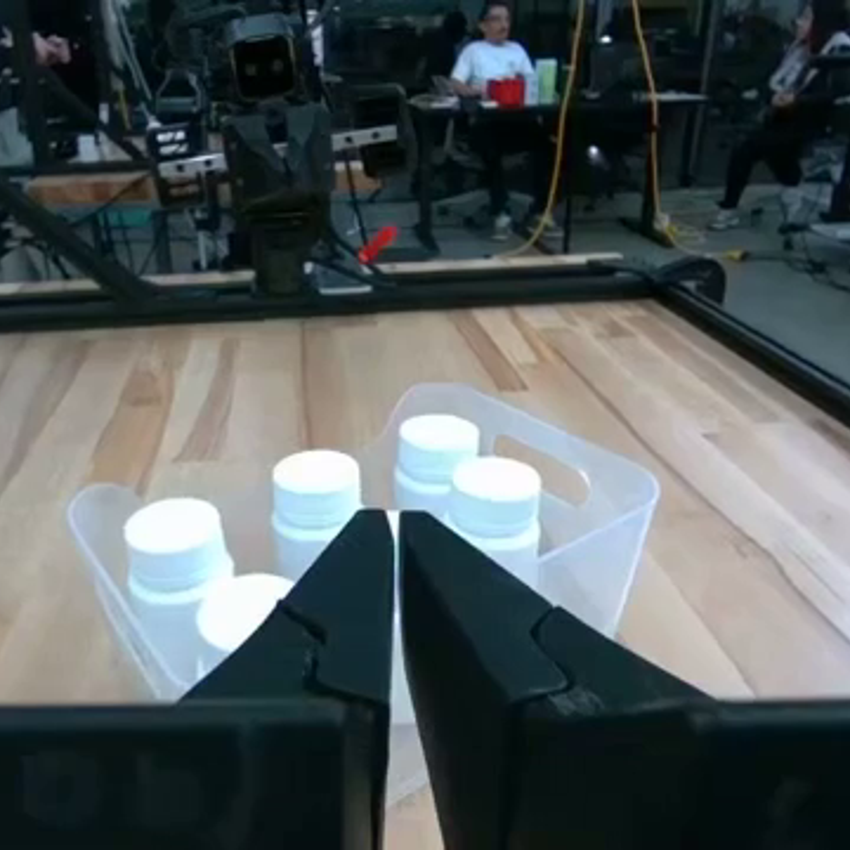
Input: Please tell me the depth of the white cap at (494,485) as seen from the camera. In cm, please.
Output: 30.0 cm
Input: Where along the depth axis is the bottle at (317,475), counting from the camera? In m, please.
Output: 0.318 m
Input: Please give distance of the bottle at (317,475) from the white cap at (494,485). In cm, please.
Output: 7.1 cm
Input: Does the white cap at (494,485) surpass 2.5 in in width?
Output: Nope
